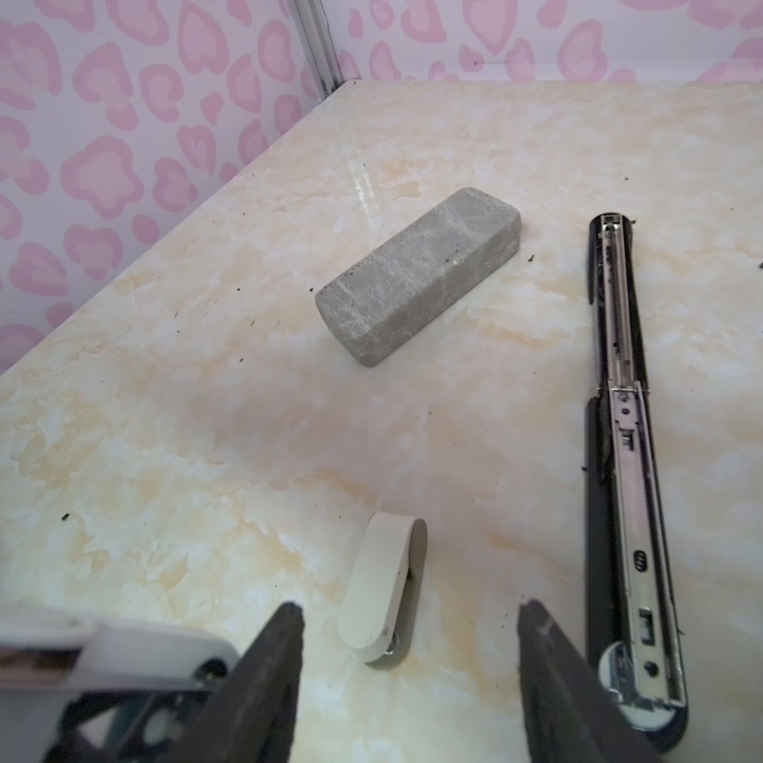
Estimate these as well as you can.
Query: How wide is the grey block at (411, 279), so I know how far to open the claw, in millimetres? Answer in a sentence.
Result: Side to side, the width of the grey block at (411, 279) is about 69 millimetres.
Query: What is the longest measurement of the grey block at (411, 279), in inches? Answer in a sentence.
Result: The span of the grey block at (411, 279) along its longest direction is 6.3 inches.
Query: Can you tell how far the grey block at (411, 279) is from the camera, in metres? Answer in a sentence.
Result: Seen from the camera, the grey block at (411, 279) lies at a depth of 0.306 metres.
